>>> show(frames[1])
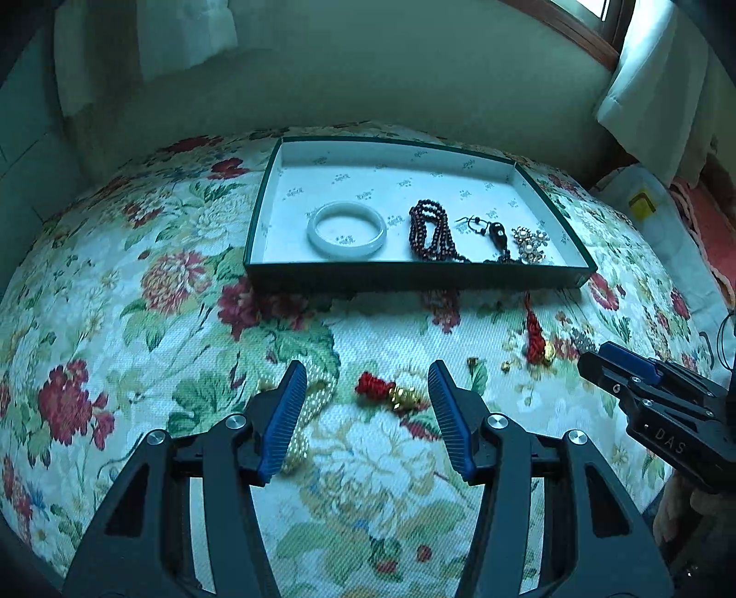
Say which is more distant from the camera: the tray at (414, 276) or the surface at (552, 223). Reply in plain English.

The more distant is the surface at (552, 223).

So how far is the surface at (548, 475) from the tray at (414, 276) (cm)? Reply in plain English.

approx 16.0 centimeters

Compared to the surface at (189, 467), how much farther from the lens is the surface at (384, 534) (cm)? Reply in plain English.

5.8 centimeters farther.

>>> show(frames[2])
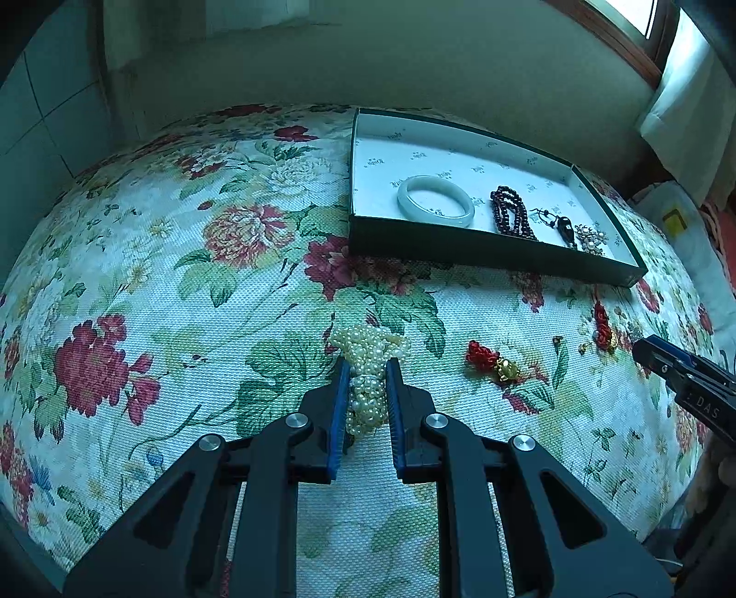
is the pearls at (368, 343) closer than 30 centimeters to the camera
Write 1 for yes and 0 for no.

1

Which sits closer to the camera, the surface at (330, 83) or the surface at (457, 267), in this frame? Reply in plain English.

It's the surface at (457, 267).

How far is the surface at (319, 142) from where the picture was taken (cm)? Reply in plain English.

That's 28.8 centimeters.

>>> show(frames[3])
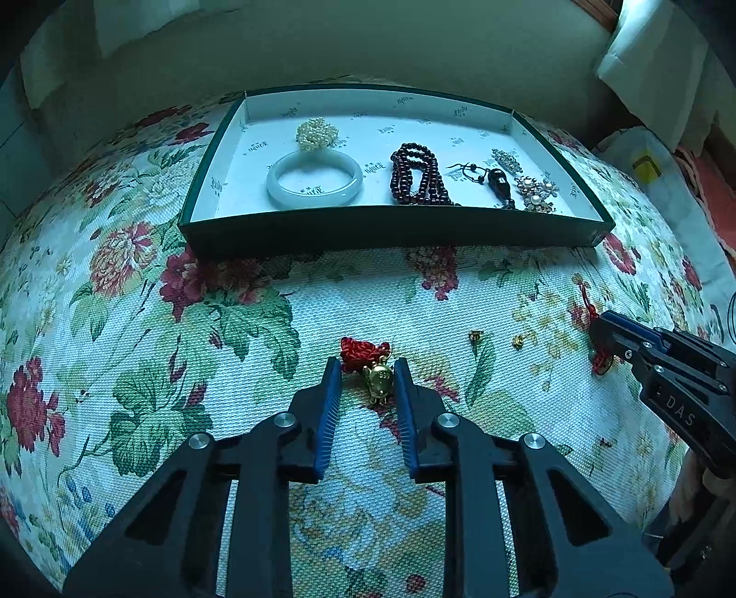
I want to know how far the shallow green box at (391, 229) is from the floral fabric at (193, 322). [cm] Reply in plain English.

12.2 centimeters

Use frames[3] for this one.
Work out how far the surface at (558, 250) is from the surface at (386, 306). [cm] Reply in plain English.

Roughly 16.1 centimeters.

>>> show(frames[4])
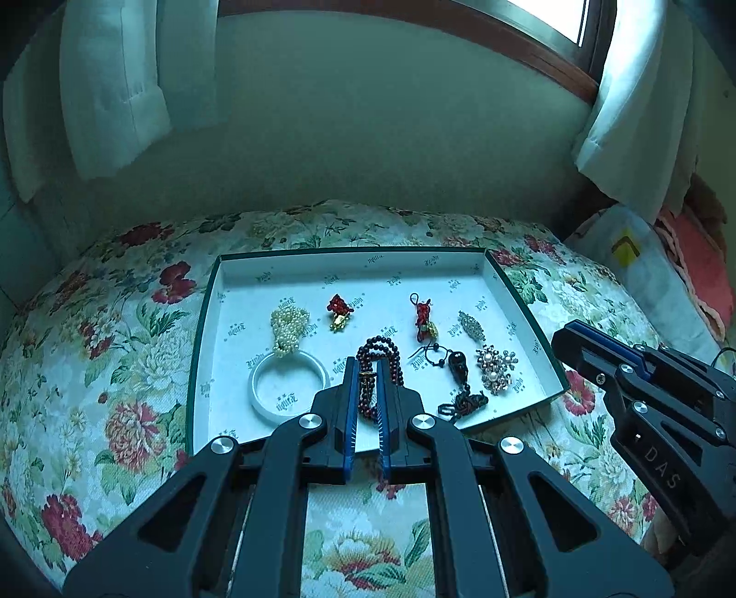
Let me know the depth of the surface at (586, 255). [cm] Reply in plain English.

Approximately 58.7 centimeters.

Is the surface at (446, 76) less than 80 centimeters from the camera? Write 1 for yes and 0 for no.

1

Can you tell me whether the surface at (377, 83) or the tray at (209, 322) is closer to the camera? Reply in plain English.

The tray at (209, 322).

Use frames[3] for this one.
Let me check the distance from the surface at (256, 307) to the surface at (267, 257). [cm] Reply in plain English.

Just about 3.4 centimeters.

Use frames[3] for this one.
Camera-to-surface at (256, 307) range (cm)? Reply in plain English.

Its depth is about 14.3 centimeters.

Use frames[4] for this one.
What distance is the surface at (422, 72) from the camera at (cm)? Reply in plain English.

Roughly 36.9 centimeters from the viewpoint.

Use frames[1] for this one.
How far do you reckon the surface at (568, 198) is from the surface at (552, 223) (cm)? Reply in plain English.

Approximately 19.0 centimeters.

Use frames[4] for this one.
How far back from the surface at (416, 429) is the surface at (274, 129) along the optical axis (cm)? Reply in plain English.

Something like 31.2 centimeters.

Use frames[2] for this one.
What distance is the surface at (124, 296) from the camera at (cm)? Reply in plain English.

Maybe 15.1 centimeters.

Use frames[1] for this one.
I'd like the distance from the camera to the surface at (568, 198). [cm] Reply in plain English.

Roughly 39.7 centimeters from the viewpoint.

